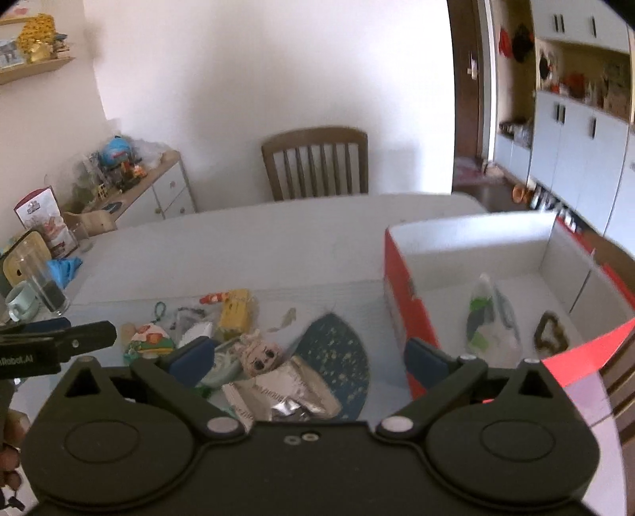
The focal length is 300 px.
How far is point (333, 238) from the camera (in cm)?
52.9
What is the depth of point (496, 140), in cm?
230.6
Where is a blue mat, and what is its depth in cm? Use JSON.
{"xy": [337, 349], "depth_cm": 34.2}
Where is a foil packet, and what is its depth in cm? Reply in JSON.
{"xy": [286, 393], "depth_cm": 26.2}
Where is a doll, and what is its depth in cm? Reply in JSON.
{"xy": [260, 353], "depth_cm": 31.9}
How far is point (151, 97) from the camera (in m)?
1.03
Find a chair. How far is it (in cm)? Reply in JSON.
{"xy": [316, 163], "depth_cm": 124.8}
